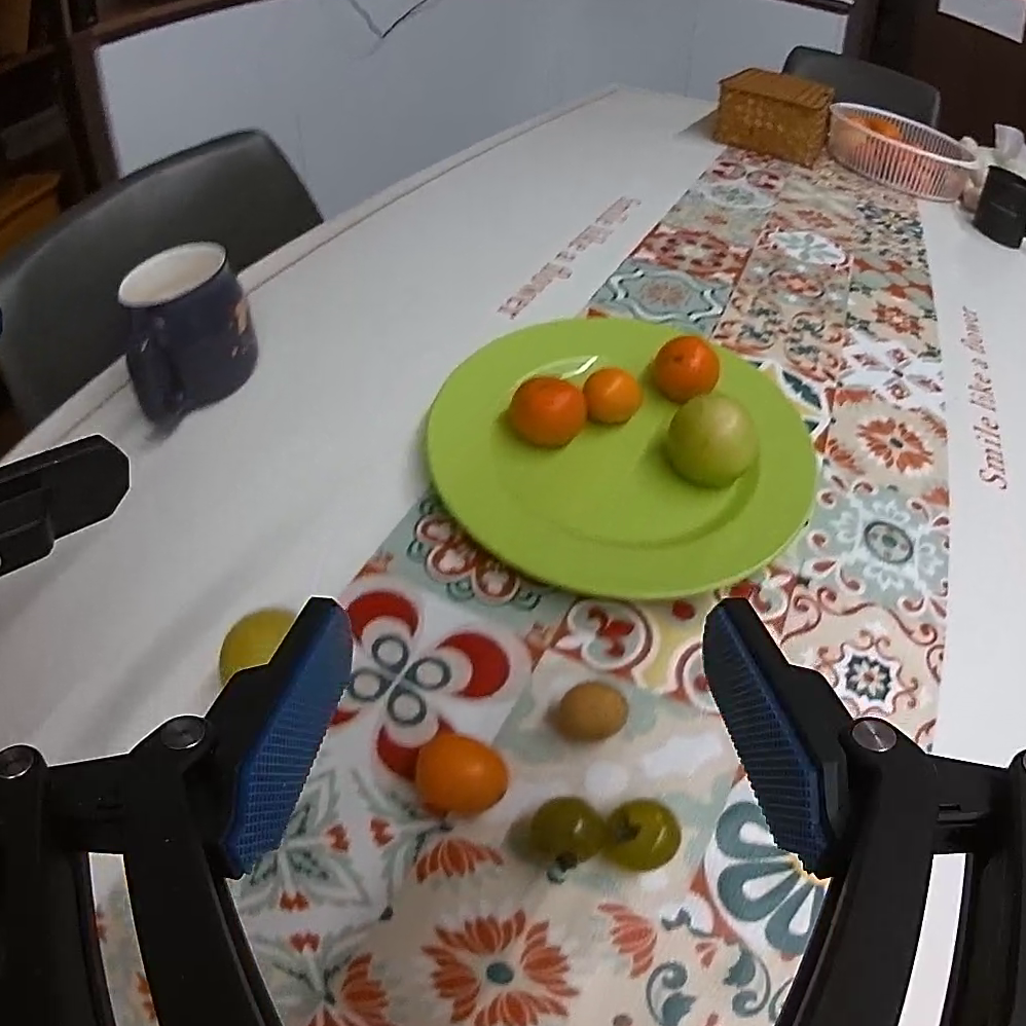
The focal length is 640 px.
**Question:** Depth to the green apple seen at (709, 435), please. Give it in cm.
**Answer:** 32.0 cm

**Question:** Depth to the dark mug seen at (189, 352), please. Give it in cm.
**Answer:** 35.8 cm

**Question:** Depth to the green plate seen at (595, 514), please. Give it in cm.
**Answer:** 32.5 cm

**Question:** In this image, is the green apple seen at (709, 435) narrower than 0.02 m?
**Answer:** No

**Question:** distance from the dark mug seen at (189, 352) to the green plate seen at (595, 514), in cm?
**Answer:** 26.7 cm

